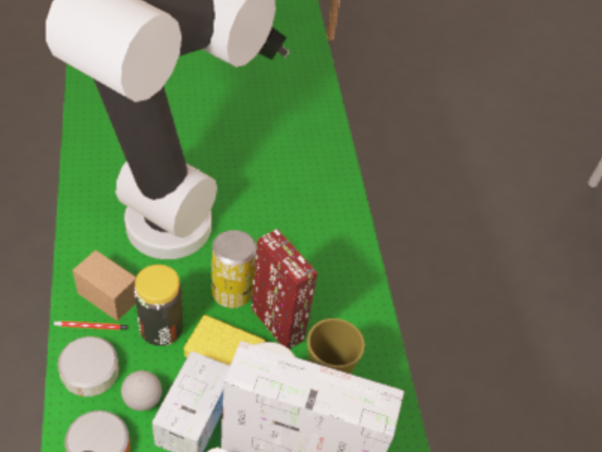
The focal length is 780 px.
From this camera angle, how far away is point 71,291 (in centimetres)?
122.0

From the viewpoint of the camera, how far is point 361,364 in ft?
3.893

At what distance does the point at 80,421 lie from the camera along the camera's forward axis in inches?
41.04

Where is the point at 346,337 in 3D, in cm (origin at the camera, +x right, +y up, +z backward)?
(6.6, -16.0, -111.5)

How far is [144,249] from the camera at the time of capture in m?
1.267

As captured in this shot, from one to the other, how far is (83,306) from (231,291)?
238 mm

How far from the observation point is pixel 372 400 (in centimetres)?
82.7

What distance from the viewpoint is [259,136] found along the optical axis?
148.7 cm

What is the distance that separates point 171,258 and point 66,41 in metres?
0.450

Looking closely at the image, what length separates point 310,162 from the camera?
1456mm

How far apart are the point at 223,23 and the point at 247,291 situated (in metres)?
0.409

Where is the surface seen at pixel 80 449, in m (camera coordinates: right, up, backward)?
(-0.297, -0.300, -1.016)

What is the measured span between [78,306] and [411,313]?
1.114 m

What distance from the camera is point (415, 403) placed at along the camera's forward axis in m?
1.153

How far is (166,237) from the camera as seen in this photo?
1.265 meters

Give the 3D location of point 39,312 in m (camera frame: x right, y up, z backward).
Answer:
(-0.682, -0.224, -1.990)
